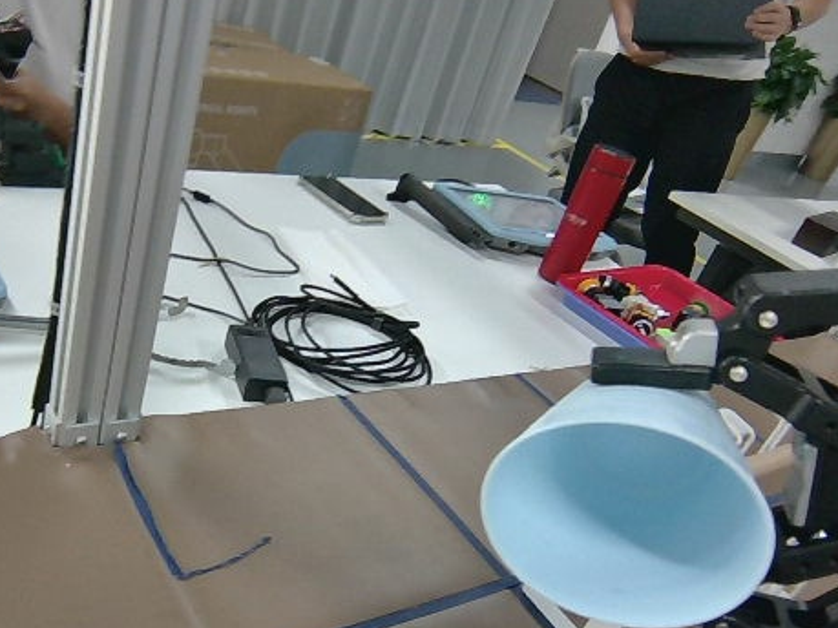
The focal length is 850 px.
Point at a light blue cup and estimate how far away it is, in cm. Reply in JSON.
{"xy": [623, 506], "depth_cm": 31.6}
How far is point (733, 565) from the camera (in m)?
0.28
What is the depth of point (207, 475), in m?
0.65
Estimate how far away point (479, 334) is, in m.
1.15
